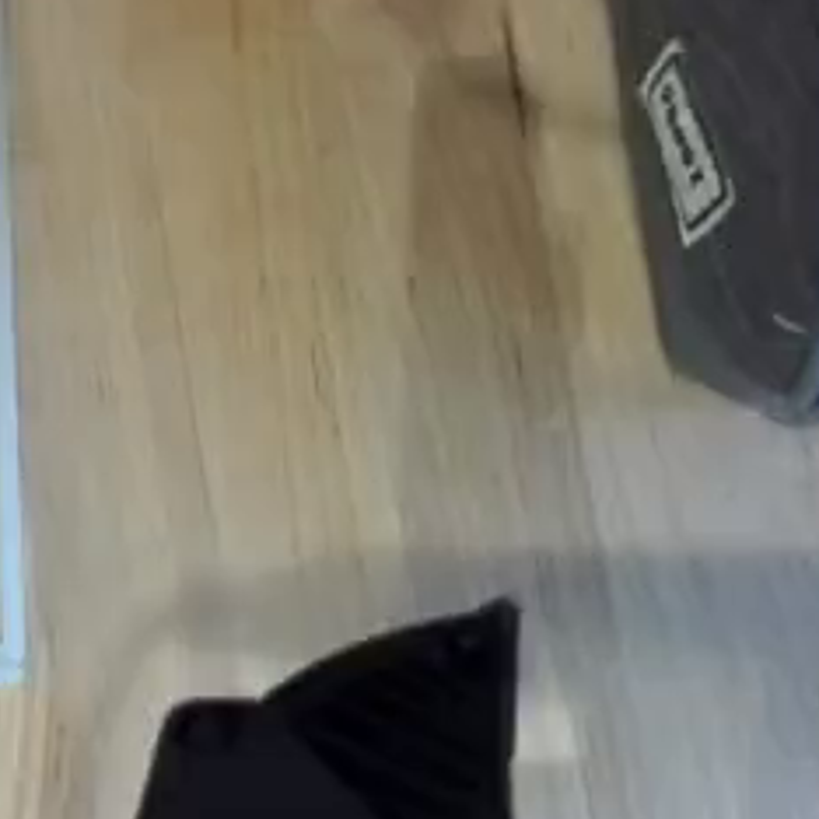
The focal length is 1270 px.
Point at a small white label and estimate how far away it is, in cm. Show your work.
Pixel: (701, 190)
Edge pixels: (662, 53), (711, 228)
Apparent size = √((711 - 662)² + (228 - 53)²) = 182 px
True size ≈ 3.9 cm
Depth = focal length · true size / apparent size = 1270 · 3.9 / 182 = 27.2 cm
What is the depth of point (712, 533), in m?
0.303
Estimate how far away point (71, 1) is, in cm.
32.5
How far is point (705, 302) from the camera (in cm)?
27.7
